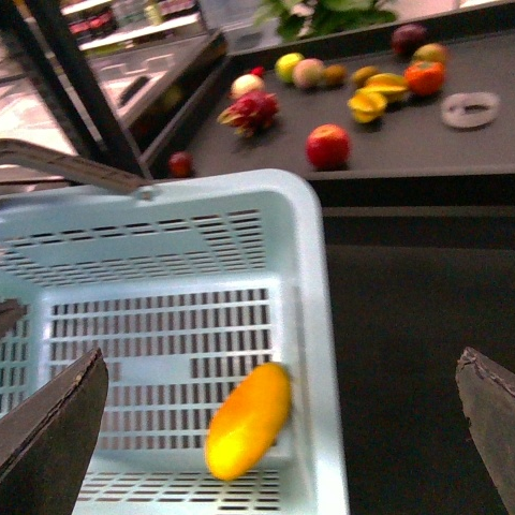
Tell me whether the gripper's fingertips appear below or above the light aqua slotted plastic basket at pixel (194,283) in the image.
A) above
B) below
B
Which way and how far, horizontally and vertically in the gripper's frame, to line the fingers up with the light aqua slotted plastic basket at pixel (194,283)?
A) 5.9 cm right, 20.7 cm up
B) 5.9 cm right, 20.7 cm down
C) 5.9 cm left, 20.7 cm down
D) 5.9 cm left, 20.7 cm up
C
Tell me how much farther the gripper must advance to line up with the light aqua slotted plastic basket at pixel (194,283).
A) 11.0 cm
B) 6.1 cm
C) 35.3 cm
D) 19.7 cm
C
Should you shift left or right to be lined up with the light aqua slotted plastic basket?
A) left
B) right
A
